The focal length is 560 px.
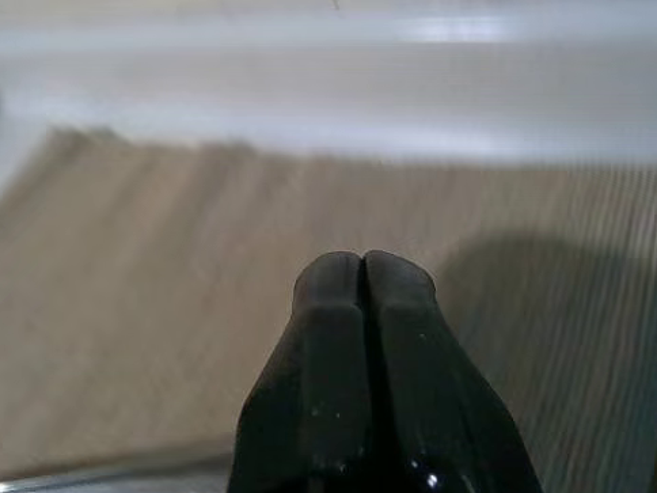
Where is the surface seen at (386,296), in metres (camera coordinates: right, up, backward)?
(0.009, -0.008, -0.082)

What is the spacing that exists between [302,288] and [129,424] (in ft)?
0.239

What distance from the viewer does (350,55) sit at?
0.148m

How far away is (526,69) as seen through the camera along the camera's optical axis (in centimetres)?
12.5

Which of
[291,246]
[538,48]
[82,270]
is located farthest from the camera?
[82,270]

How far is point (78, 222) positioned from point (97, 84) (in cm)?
6.7

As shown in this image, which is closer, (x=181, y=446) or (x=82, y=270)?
(x=181, y=446)

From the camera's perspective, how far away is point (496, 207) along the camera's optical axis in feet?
0.438

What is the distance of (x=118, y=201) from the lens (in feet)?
0.625

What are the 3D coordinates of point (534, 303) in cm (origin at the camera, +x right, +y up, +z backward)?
(4.4, -1.2, -11.7)

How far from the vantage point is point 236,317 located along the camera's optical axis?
14.2 cm

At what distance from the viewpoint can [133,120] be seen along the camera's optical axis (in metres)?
0.214

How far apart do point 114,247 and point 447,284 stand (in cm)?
11.0

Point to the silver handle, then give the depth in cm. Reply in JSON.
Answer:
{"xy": [76, 488], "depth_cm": 12.8}

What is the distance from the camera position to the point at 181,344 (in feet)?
0.469

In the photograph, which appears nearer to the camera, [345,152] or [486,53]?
[486,53]

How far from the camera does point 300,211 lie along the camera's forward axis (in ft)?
0.511

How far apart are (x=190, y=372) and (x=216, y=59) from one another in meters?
0.102
